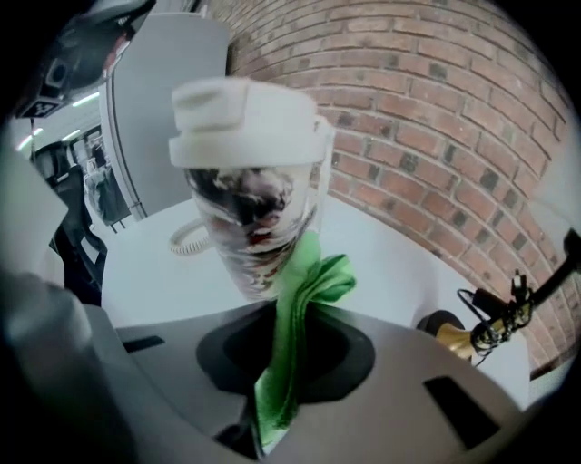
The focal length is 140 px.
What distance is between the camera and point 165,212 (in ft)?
0.95

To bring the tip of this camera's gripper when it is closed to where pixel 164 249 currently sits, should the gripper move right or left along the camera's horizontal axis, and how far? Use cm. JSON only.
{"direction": "left", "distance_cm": 23.3}

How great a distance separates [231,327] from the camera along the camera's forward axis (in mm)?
56

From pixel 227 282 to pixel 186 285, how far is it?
0.06 metres

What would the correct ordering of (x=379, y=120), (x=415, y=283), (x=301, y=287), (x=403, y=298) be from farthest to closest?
(x=379, y=120), (x=415, y=283), (x=403, y=298), (x=301, y=287)

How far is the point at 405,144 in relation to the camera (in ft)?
0.75

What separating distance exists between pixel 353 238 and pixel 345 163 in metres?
0.23

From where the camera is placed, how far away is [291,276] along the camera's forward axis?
0.349 feet

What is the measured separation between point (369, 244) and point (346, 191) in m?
0.19

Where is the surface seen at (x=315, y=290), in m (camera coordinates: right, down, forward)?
(0.019, 0.046, 0.101)

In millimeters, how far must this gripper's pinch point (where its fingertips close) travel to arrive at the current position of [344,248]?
186

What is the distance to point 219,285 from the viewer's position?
17.5cm

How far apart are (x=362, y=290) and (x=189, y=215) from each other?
1.297 ft

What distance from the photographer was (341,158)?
0.35 meters

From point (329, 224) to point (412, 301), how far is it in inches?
8.98

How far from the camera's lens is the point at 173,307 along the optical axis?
0.450ft

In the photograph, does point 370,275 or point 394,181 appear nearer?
point 370,275

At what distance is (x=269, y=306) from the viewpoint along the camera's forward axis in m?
0.09

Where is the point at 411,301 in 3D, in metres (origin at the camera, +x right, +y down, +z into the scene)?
(0.202, 0.117, 0.172)

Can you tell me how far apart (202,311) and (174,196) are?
58.0 cm

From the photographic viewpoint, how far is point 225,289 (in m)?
0.17

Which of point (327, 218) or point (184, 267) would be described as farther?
point (327, 218)

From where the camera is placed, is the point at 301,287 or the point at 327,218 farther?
the point at 327,218

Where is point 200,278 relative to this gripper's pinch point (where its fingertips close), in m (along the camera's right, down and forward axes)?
(-0.129, 0.017, 0.070)

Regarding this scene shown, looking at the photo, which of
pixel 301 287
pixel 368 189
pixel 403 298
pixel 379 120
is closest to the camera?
pixel 301 287

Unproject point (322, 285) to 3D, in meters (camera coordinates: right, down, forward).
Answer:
(0.025, 0.042, 0.103)

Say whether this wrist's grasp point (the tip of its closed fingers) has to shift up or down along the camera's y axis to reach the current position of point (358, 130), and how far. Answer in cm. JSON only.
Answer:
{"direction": "up", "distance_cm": 31.7}
